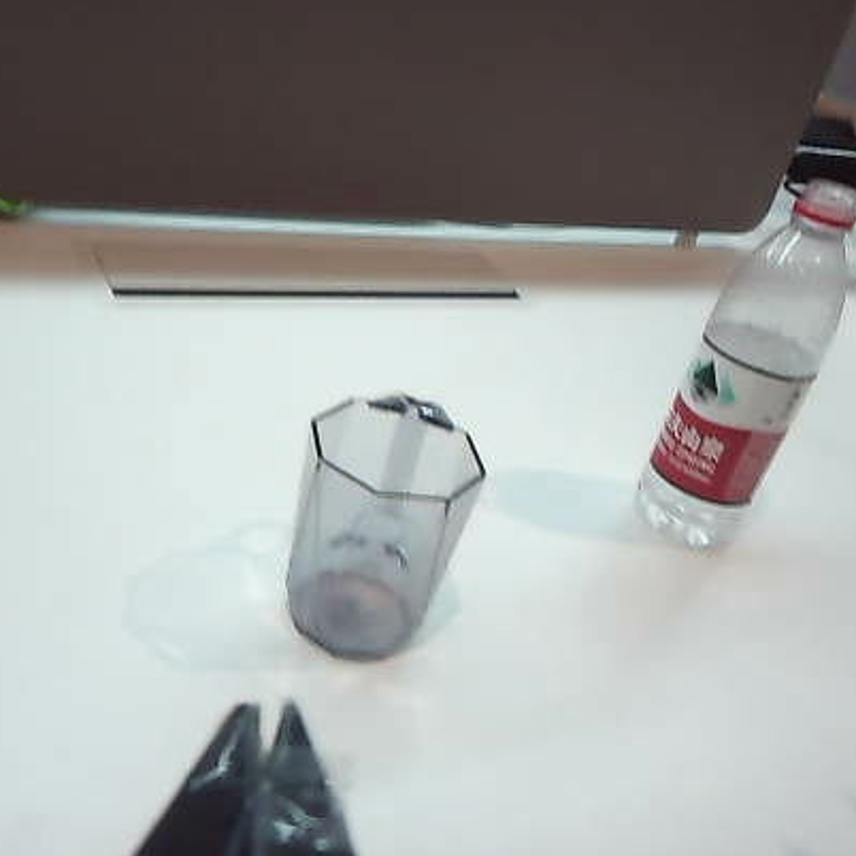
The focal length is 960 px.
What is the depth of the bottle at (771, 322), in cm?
56.4
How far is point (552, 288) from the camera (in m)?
0.942
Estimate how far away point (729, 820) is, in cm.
42.0
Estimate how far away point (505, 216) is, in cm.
101.4
